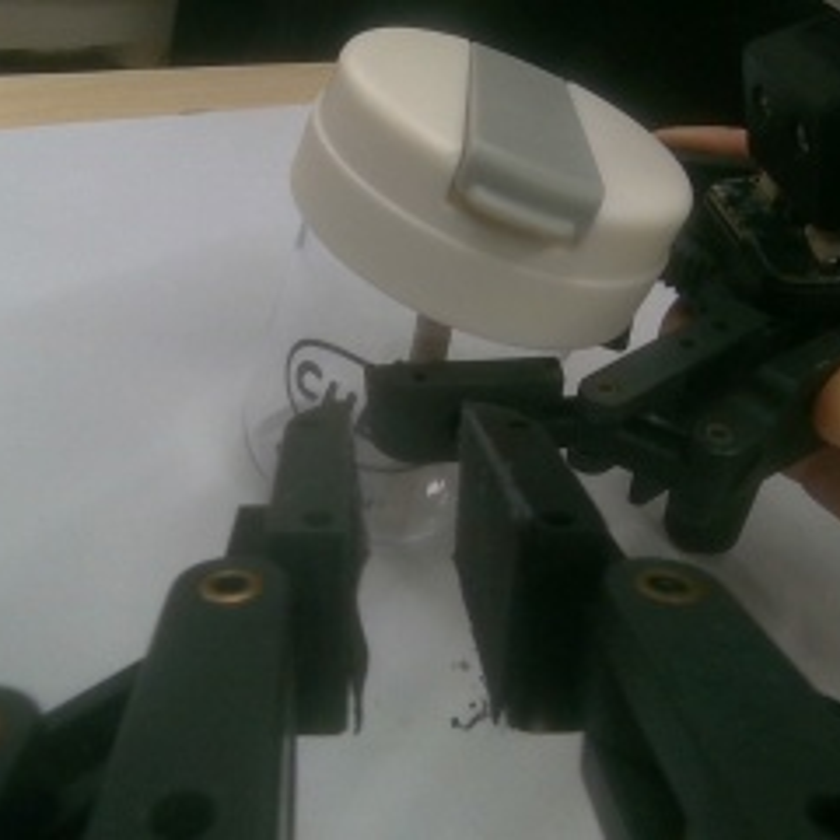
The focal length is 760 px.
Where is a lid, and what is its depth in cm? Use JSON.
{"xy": [495, 197], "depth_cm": 12.8}
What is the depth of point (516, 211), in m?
0.128
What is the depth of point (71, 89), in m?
0.441
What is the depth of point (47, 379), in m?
0.232
